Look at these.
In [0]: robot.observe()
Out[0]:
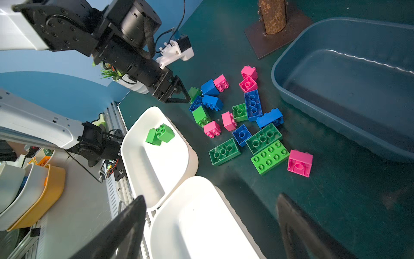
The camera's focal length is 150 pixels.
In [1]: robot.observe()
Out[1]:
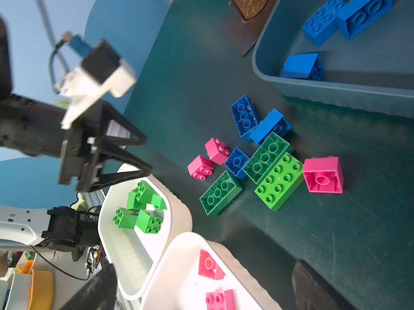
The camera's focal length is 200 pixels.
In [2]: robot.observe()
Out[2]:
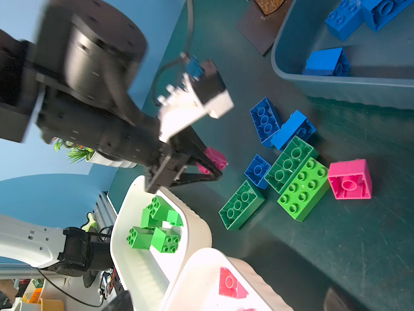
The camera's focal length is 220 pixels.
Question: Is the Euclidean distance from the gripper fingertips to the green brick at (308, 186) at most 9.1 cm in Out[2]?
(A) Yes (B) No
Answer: B

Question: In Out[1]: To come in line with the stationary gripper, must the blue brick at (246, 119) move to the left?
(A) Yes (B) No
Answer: A

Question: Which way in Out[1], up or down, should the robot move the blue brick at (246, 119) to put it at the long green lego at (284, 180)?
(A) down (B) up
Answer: A

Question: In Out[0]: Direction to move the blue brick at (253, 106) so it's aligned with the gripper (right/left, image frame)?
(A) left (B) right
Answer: A

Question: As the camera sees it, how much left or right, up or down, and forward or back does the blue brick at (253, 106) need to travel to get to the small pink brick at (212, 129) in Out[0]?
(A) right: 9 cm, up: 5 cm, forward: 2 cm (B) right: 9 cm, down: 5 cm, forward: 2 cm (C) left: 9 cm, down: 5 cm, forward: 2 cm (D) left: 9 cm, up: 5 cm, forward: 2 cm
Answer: C

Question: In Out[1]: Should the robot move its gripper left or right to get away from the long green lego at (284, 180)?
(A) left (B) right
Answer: A

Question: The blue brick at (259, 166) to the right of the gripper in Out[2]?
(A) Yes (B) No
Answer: A

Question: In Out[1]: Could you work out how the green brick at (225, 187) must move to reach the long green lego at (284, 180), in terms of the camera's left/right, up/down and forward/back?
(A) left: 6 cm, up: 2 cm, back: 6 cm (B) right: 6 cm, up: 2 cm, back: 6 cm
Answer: B

